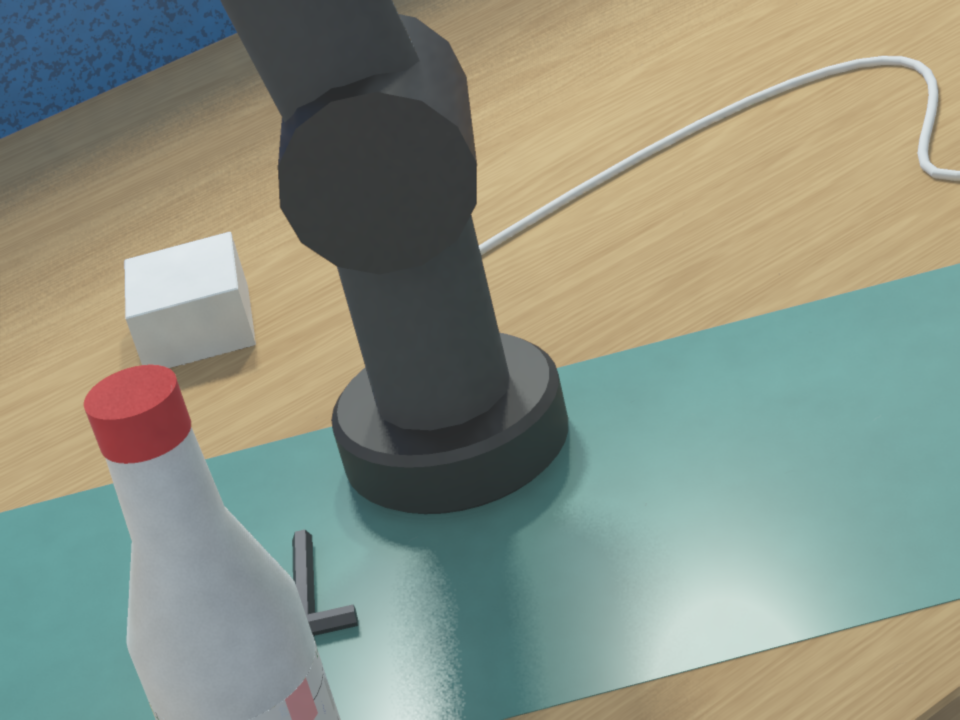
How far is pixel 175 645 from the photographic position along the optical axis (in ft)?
2.017

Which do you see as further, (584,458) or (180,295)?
(180,295)

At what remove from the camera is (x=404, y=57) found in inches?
32.06

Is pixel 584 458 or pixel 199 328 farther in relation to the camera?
pixel 199 328

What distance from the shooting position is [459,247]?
85.8cm

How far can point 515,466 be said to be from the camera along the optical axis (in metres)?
0.888

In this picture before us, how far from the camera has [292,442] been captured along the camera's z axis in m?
0.975

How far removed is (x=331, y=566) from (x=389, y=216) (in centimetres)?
17.3

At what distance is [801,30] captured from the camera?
50.10 inches

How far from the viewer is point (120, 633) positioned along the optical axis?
0.870m

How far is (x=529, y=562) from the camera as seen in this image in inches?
33.55

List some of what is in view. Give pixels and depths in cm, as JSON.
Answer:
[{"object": "hex key", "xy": [307, 592], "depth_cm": 85.4}, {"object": "box", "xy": [188, 302], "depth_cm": 104.7}]

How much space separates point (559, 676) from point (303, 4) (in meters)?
0.297

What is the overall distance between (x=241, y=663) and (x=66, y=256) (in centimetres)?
64.7

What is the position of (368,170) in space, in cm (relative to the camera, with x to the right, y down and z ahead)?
(-4.8, -8.1, 80.6)

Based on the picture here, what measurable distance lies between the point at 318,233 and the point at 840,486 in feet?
0.853

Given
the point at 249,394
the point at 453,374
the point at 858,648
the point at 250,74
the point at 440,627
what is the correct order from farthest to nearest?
the point at 250,74 → the point at 249,394 → the point at 453,374 → the point at 440,627 → the point at 858,648

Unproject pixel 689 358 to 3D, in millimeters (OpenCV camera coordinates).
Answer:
(107, -1, 965)
